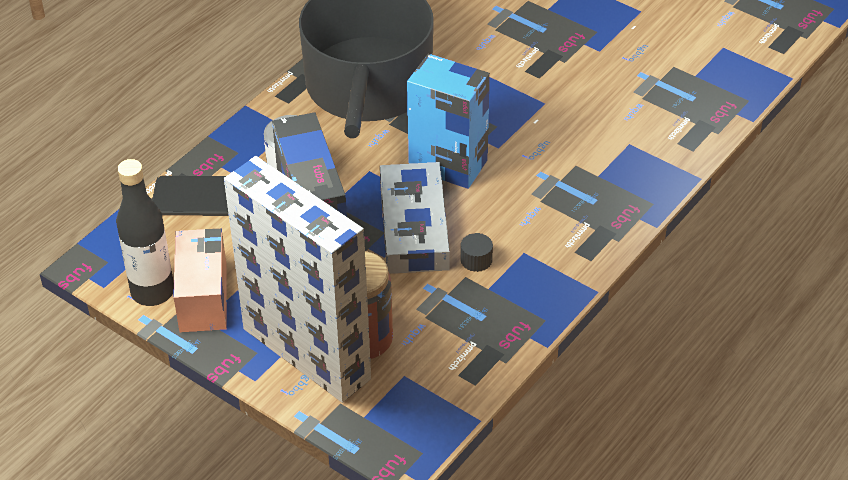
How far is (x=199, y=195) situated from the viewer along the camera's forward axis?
2442 mm

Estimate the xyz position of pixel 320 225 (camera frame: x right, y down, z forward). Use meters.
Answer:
(-0.122, -0.017, 2.018)

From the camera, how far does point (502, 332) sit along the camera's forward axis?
2272 mm

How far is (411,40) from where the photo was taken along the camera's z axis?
104.65 inches

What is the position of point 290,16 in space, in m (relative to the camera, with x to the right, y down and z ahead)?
(-0.303, -0.507, 3.882)

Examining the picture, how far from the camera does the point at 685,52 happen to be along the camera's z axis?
2.661 metres

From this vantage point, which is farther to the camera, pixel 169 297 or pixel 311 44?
pixel 311 44

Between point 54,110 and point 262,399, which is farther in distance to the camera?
point 54,110

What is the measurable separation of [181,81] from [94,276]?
144.2 cm

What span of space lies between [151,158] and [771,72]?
144.9cm

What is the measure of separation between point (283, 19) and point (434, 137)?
1538 mm

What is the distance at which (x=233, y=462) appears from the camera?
9.937 feet

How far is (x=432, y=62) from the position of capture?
2.390m

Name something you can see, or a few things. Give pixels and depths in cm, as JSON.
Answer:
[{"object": "cap", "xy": [476, 252], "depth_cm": 233.0}]

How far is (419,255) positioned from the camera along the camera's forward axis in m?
2.323

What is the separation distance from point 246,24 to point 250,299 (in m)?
1.754

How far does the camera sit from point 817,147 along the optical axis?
3.571 meters

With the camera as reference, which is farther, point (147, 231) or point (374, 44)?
point (374, 44)
